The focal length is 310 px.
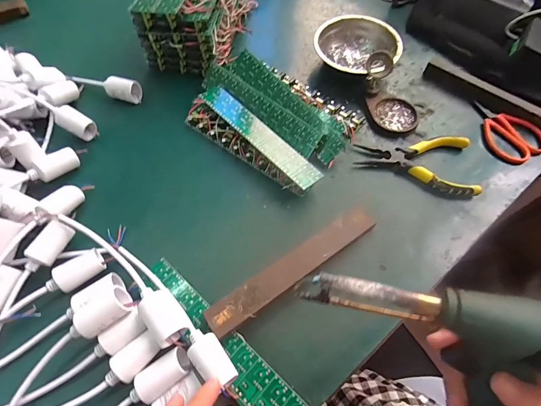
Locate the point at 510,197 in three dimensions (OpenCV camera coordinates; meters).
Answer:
(0.295, -0.006, 0.379)

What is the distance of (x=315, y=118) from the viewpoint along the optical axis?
0.40 m

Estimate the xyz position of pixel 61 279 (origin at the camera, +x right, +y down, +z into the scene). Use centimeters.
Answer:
(-20.8, 7.6, 31.1)

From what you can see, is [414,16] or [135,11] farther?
[414,16]

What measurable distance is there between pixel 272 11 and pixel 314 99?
1.636 ft

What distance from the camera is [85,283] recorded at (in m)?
0.32

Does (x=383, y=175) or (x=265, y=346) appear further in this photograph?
(x=383, y=175)

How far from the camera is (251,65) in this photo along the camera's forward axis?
1.430 ft

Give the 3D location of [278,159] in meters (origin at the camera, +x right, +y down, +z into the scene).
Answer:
(0.010, -0.053, 0.373)

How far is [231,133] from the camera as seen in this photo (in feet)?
1.35

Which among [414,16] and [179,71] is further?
[414,16]

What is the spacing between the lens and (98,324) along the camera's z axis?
0.928ft

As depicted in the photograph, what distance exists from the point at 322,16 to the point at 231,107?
296mm

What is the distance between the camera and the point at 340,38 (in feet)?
1.64

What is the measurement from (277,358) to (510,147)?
1.305 feet

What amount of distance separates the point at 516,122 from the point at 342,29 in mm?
287

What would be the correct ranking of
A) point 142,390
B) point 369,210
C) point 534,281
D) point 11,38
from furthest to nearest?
point 534,281, point 11,38, point 369,210, point 142,390

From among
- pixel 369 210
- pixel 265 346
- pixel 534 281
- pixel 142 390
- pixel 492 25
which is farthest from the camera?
pixel 534 281

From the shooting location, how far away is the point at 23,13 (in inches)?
21.53

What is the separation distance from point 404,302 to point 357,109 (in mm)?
312

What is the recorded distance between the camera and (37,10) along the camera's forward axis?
1.822 feet

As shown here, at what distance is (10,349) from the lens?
0.31 meters

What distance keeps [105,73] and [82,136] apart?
0.457 feet
